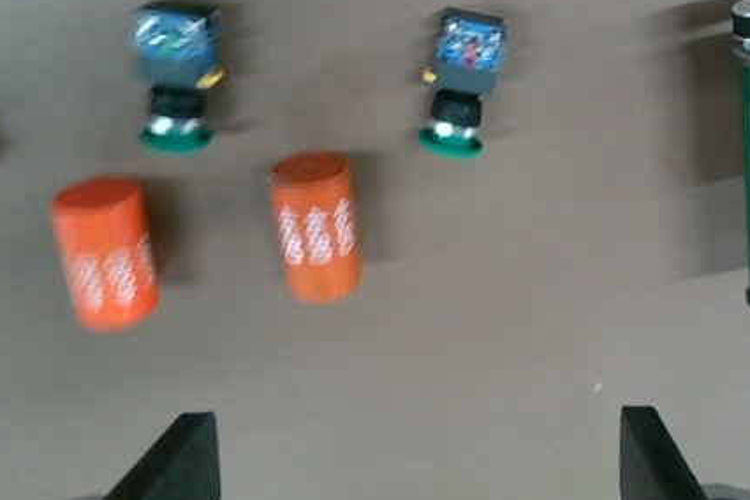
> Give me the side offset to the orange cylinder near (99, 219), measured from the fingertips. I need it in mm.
Left 196 millimetres.
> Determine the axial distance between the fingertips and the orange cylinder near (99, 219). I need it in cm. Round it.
Around 22 centimetres.
